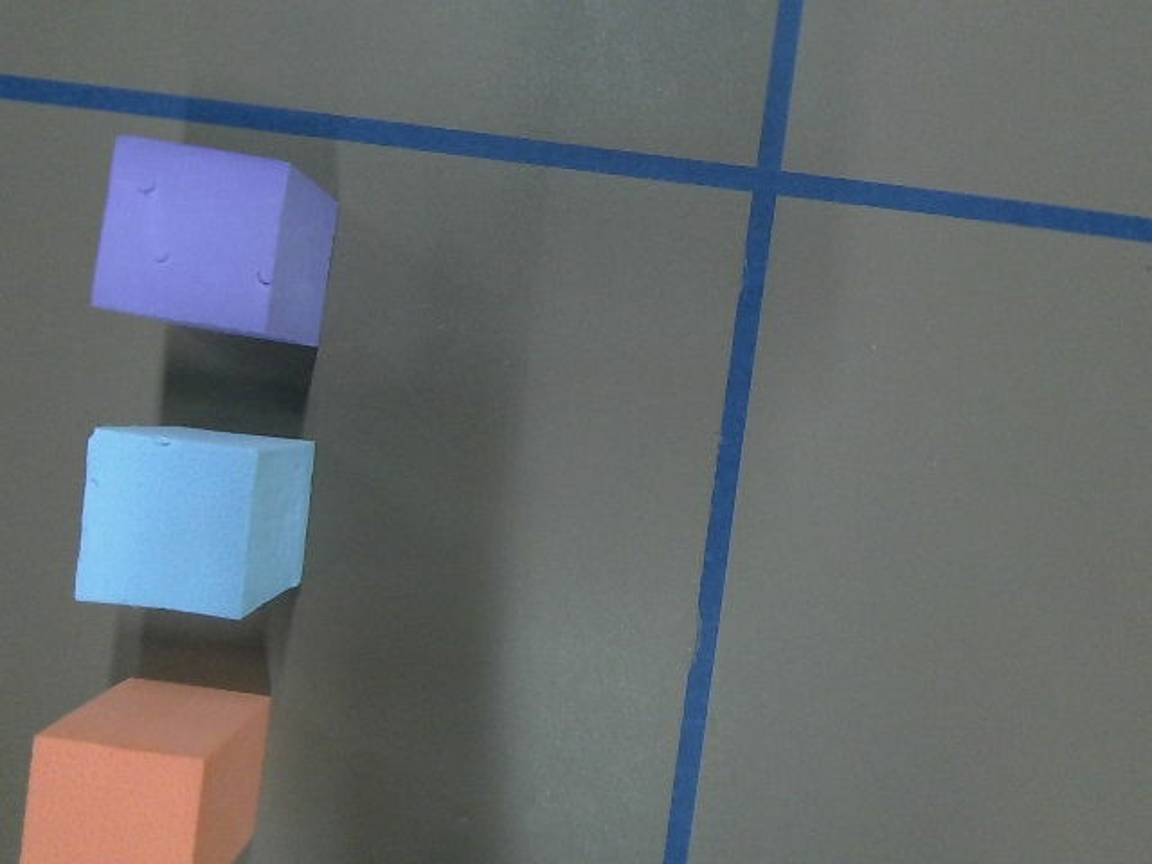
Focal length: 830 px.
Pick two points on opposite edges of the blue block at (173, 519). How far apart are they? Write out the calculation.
True span ≈ 8.3 cm
Edge pixels: (83, 510), (305, 533)
Span in the image = √((305 - 83)² + (533 - 510)²) = 223 px
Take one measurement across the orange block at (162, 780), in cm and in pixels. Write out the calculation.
True span ≈ 8.6 cm
Edge pixels: (31, 765), (258, 791)
Span in the image = √((258 - 31)² + (791 - 765)²) = 228 px
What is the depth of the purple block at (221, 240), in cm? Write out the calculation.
True span ≈ 8.0 cm
Edge pixels: (104, 221), (328, 258)
Span in the image = √((328 - 104)² + (258 - 221)²) = 227 px
Depth = focal length × true span / span in the image = 830 × 8.0 / 227 = 29.3 cm
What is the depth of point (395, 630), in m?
0.35
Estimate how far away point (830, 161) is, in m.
0.34
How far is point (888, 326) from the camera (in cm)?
34.8
